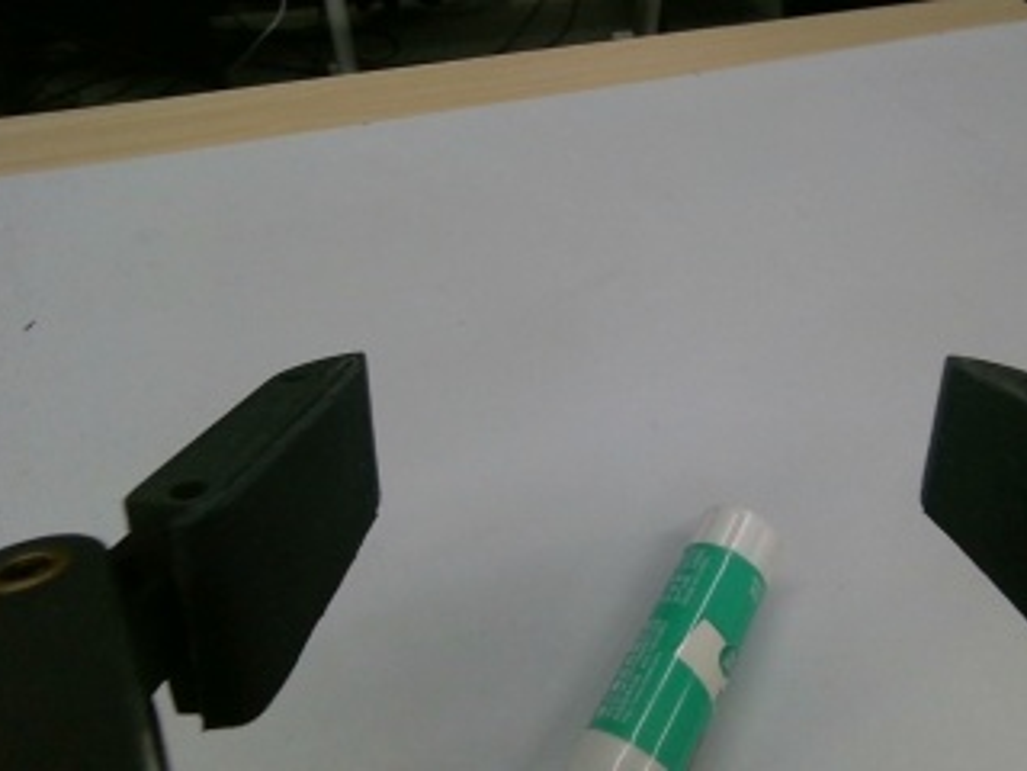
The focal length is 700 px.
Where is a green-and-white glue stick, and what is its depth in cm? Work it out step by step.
Pixel: (656, 708)
Edge pixels: (643, 632), (728, 678)
Span in pixels = sqrt((728 - 643)^2 + (678 - 632)^2) = 97 px
Physical span: about 2.4 cm
Distance from the camera = focal length * physical span / span in pixels = 700 * 2.4 / 97 = 17.3 cm
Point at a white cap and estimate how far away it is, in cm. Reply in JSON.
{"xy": [736, 528], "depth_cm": 19.5}
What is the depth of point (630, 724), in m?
0.159
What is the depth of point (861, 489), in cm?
23.6
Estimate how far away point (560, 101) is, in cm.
39.1
